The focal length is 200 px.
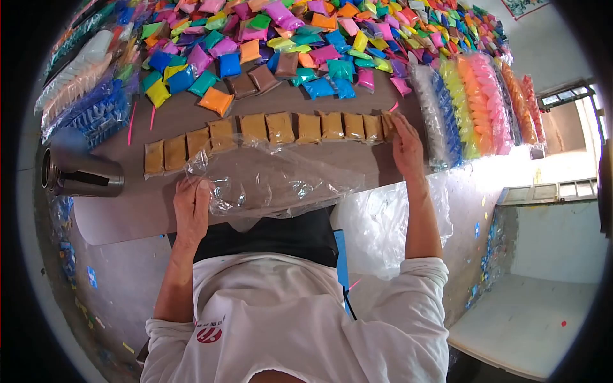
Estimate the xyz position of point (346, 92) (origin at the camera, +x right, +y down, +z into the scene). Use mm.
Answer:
(70, -217, 405)

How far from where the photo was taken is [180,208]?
254mm

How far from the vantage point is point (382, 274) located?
60.3 cm

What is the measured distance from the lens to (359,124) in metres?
0.410

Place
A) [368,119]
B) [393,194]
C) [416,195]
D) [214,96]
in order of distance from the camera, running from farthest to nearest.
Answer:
1. [393,194]
2. [368,119]
3. [416,195]
4. [214,96]

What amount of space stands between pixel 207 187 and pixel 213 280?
0.204 metres

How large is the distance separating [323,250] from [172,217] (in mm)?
347

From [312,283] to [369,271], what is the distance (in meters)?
0.362

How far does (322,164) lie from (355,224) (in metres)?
0.322

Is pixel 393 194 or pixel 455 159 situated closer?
pixel 455 159

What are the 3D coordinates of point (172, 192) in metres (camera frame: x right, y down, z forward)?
(-0.275, 0.008, 0.302)

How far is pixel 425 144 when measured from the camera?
0.469 metres

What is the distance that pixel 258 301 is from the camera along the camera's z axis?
0.271 m

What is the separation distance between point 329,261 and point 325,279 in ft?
0.189

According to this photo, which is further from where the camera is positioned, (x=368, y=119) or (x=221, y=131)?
(x=368, y=119)

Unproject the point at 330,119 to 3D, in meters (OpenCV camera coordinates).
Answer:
(0.030, -0.144, 0.390)

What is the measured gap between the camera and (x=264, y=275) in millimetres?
333

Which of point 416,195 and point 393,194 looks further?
point 393,194

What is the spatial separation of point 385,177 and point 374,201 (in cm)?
18.0

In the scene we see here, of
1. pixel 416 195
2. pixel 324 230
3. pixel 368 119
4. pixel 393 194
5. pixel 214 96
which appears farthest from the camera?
pixel 393 194

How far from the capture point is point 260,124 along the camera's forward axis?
1.156 ft

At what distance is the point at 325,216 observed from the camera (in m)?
0.477

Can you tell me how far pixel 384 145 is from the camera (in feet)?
1.389
